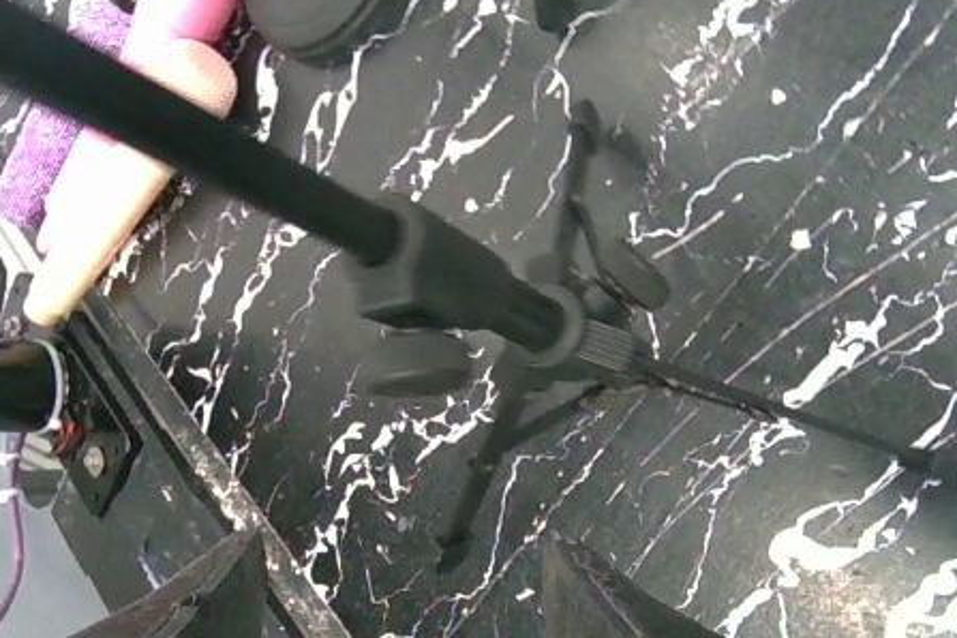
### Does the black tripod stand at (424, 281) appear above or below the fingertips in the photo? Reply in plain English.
The black tripod stand at (424, 281) appears above the fingertips in the photo.

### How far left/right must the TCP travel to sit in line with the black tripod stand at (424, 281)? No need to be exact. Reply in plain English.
Relative to the jaws, the side-to-side position of the black tripod stand at (424, 281) is 4 millimetres to the right.

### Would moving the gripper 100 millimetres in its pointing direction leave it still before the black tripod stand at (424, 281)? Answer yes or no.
No.

